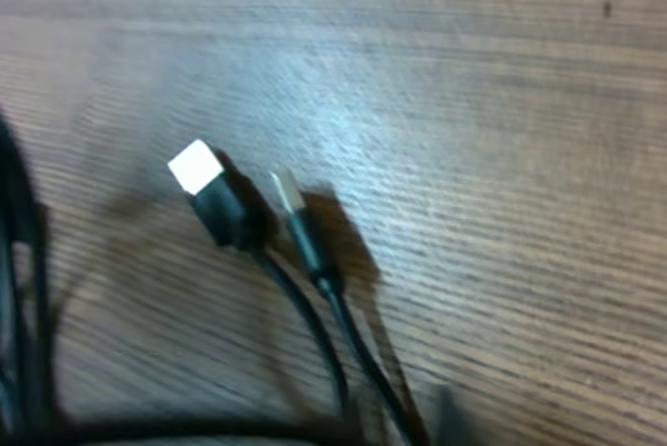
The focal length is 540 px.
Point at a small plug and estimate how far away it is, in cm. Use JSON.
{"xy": [232, 214], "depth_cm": 13.9}
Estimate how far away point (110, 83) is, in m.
0.178
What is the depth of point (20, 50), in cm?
20.0
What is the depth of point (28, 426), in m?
0.162
